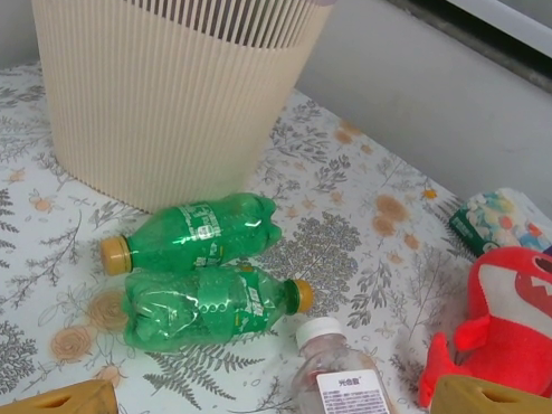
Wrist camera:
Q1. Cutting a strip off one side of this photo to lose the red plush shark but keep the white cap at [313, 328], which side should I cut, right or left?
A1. right

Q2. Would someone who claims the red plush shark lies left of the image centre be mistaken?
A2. yes

